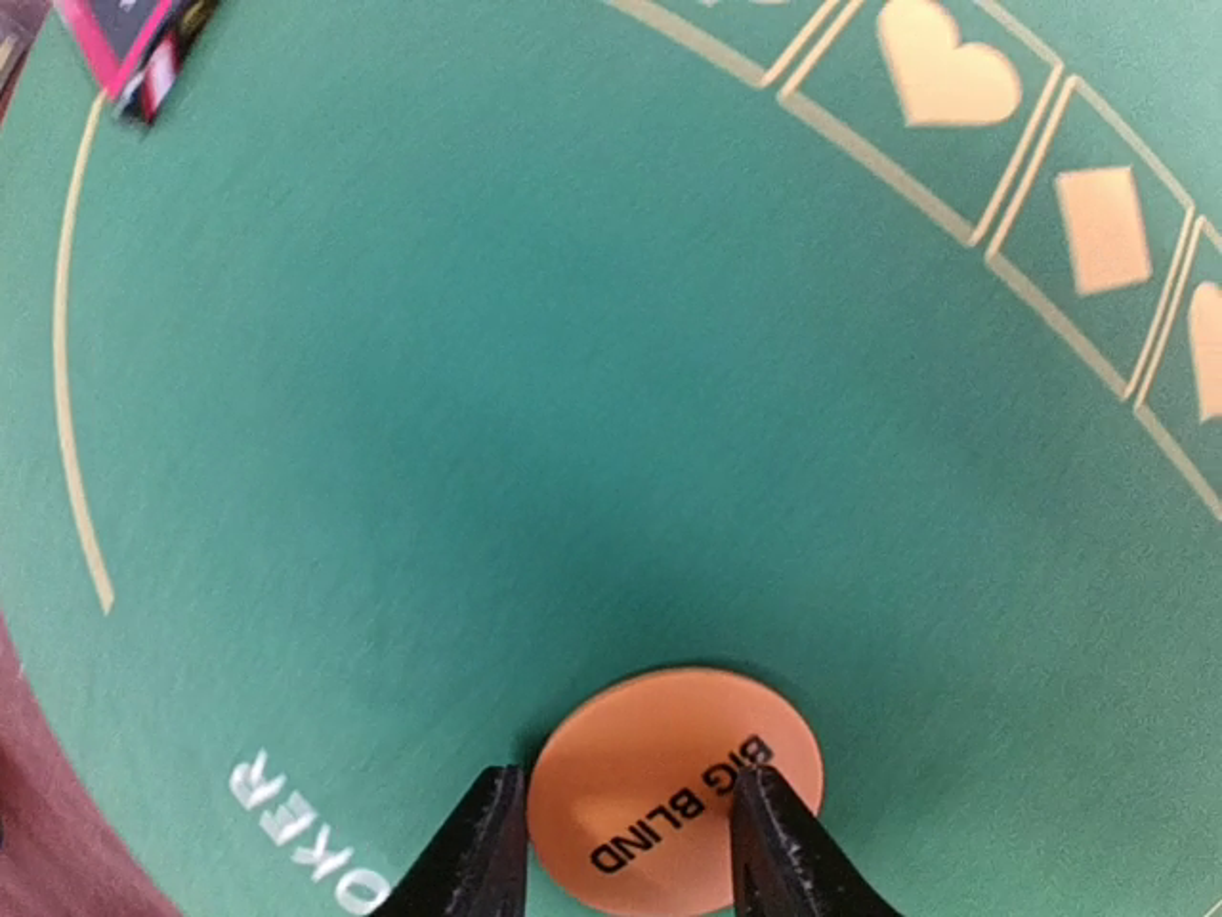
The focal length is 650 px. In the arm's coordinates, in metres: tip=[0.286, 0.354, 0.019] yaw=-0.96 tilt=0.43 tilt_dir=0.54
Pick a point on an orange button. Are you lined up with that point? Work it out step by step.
Orange button: at (634, 778)
Going straight down, the gripper lands at: (630, 801)
Offset right in the image ~ 0.001 m
Offset up in the image ~ 0.004 m
Image right, in the arm's axes = (cos(yaw), sin(yaw)) = (cos(-0.96), sin(-0.96)) = (0.574, -0.819)
Image up, in the arm's axes = (-sin(yaw), cos(yaw)) = (0.819, 0.574)
Move = offset right * image right + offset up * image up = 0.001 * (0.574, -0.819) + 0.004 * (0.819, 0.574) = (0.004, 0.001) m
Target = tip + move = (0.286, 0.354) + (0.004, 0.001) = (0.290, 0.355) m
Distance to move = sqrt(0.004**2 + 0.001**2) = 0.004 m
Lined up (within 0.02 m)? 0.004 < 0.02, so yes
